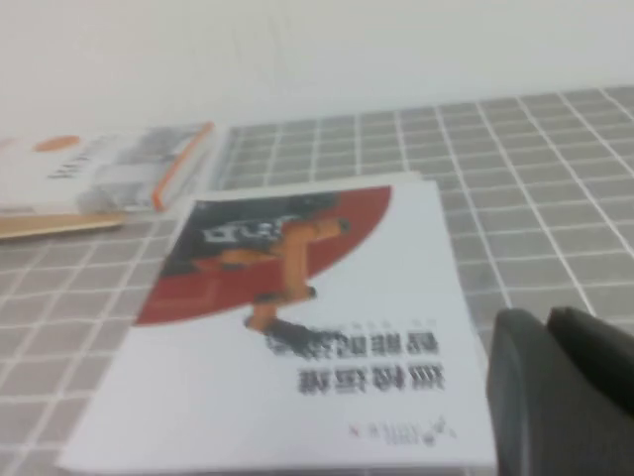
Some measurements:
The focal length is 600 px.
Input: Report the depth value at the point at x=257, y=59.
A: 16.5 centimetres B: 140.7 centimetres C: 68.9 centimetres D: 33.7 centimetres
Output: C
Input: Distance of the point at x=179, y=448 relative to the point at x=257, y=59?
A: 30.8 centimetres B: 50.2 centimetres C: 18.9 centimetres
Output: B
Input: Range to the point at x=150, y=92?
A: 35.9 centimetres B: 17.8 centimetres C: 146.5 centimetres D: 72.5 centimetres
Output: D
